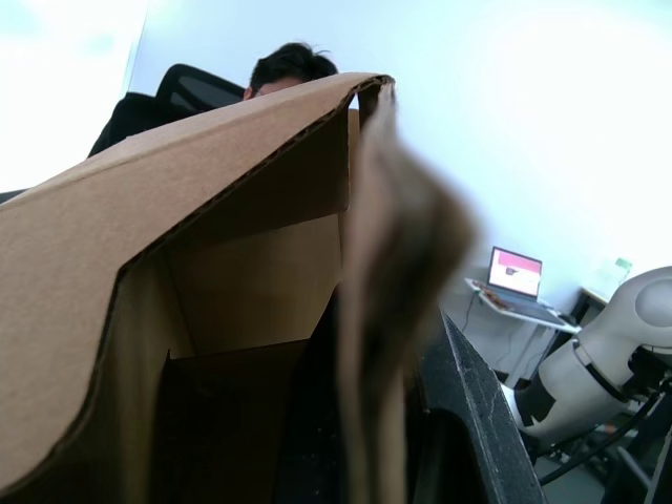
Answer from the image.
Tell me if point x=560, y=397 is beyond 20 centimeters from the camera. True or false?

True.

